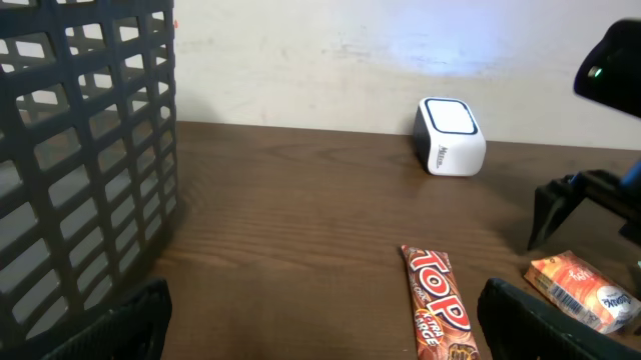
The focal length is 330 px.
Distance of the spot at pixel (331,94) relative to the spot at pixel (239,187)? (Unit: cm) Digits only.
25.7
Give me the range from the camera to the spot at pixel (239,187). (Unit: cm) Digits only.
43.6
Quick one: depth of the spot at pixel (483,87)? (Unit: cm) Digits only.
58.6
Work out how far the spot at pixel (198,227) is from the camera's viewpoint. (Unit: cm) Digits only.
36.2
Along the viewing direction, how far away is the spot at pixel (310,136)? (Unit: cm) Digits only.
59.4
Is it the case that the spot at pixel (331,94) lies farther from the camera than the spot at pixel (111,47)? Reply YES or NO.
YES
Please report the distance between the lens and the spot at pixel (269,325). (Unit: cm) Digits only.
26.8
